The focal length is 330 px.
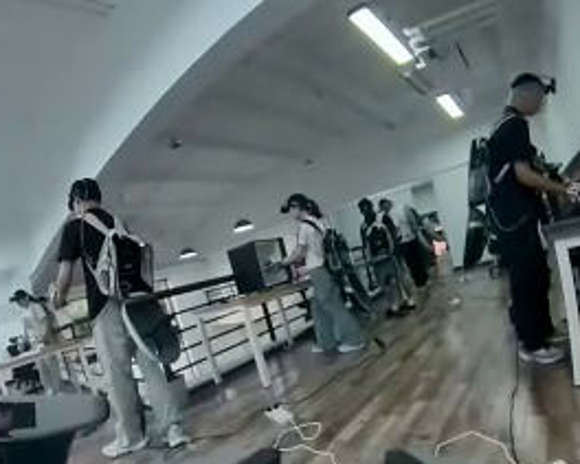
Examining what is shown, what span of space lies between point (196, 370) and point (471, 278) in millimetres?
4484

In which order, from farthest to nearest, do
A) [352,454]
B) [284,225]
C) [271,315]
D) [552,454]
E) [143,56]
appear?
[284,225] → [271,315] → [143,56] → [352,454] → [552,454]

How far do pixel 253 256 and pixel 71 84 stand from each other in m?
2.620

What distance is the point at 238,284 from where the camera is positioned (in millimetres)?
3208

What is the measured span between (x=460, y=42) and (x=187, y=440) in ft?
15.987

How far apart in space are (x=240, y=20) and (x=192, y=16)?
0.456 meters

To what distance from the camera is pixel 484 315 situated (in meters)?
2.792

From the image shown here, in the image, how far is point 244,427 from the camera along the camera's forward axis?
1.865 metres

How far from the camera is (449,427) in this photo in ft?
4.071

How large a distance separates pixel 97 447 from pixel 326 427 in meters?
1.889

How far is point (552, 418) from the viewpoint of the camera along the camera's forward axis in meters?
0.988

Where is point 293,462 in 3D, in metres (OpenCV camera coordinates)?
(-0.007, 1.079, 1.336)

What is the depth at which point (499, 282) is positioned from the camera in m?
4.084

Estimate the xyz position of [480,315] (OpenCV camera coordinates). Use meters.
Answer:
(1.844, 0.779, 2.830)

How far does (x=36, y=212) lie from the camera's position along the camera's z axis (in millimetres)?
4457

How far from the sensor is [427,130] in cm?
532.8

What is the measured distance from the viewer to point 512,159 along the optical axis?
5.113 ft

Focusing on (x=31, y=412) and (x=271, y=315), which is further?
(x=271, y=315)

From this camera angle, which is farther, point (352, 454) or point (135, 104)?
point (135, 104)

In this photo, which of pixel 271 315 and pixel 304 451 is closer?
pixel 304 451

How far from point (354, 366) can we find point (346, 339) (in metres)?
0.553

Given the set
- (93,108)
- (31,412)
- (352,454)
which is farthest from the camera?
(93,108)

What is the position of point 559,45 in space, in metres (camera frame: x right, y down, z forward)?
(2.368, -1.819, 2.324)
